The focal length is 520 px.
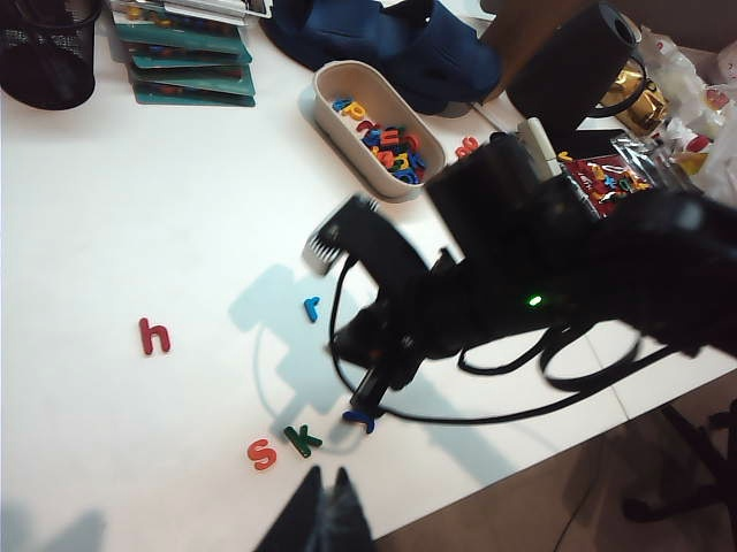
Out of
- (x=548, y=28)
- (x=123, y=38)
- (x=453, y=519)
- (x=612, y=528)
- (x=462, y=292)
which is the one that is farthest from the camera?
(x=612, y=528)

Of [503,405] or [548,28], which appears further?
[548,28]

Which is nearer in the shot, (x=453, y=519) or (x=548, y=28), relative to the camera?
(x=548, y=28)

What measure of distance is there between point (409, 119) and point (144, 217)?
0.344 meters

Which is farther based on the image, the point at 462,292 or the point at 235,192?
the point at 235,192

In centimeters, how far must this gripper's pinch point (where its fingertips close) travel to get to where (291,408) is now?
38.8

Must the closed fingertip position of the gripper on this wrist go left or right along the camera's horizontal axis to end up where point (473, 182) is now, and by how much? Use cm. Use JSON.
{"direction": "right", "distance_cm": 6.0}

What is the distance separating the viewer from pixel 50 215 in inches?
17.87

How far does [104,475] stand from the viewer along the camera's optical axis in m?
0.385

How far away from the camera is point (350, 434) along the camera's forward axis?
481 mm

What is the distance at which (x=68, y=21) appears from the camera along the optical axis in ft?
1.528

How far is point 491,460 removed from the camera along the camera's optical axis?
533mm

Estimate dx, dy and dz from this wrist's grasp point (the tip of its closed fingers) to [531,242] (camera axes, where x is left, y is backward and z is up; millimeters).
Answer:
(-90, -181, 57)

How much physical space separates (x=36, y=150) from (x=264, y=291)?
0.785 feet

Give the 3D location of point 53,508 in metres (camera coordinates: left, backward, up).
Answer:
(0.225, -0.363, -0.161)

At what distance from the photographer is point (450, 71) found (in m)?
0.689

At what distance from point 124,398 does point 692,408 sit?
181.0 cm

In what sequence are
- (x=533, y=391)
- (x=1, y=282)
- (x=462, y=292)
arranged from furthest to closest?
(x=533, y=391)
(x=1, y=282)
(x=462, y=292)

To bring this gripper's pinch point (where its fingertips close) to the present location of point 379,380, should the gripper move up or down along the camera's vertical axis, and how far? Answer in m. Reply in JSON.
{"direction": "down", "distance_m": 0.027}

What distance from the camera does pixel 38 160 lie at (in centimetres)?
47.2

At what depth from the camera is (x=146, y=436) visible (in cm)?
40.9

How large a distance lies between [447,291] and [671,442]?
5.443 feet

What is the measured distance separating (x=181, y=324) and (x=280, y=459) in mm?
145

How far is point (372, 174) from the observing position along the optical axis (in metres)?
0.613

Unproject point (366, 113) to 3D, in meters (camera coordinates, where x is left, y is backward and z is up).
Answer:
(0.015, -0.687, 0.216)

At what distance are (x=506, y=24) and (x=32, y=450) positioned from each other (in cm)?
73.0

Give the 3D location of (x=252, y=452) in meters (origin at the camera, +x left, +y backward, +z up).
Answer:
(0.104, -0.436, -0.146)
